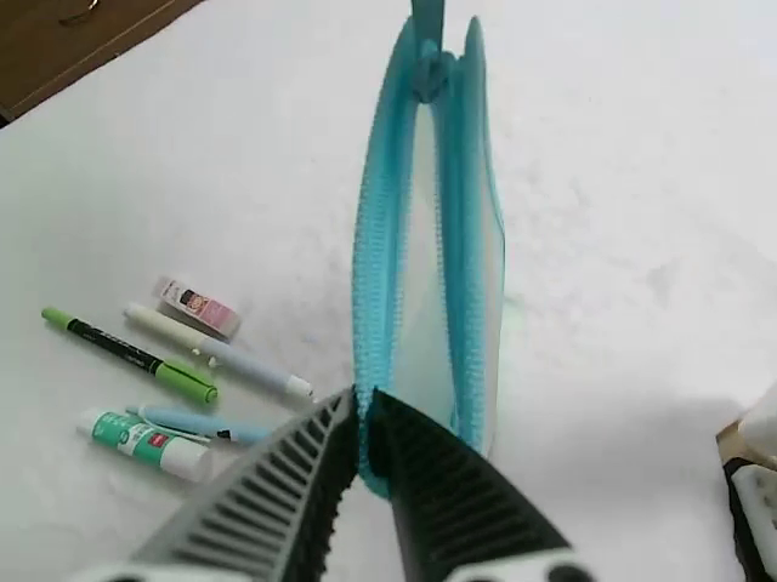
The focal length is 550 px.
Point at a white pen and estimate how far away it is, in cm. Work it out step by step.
Location: (182, 334)
Edges: (124, 311), (312, 398)
Size in pixels = sqrt((312 - 124)**2 + (398 - 311)**2) = 207 px
Actual size ~ 12.9 cm
Distance from the camera = focal length * actual size / size in pixels = 550 * 12.9 / 207 = 34.3 cm
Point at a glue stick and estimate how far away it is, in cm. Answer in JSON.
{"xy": [176, 455], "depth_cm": 29.8}
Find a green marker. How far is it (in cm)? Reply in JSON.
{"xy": [171, 372], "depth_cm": 31.7}
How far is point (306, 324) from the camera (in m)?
0.325
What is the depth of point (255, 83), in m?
0.372
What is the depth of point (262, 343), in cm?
32.3
